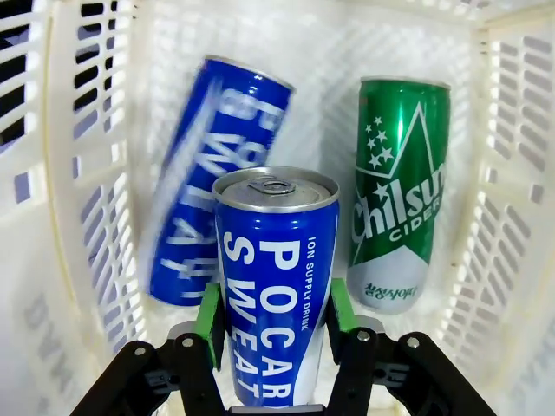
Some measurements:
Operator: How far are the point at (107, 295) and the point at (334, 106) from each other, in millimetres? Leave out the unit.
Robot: 171
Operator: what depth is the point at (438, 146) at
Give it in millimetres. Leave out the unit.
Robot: 143
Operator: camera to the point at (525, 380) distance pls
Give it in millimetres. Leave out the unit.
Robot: 120
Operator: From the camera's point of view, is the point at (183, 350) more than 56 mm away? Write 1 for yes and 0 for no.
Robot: 1
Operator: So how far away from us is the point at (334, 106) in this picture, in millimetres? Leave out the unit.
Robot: 182
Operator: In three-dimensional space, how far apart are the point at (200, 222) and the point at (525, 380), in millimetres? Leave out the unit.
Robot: 205
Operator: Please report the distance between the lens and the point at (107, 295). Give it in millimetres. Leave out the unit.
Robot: 151
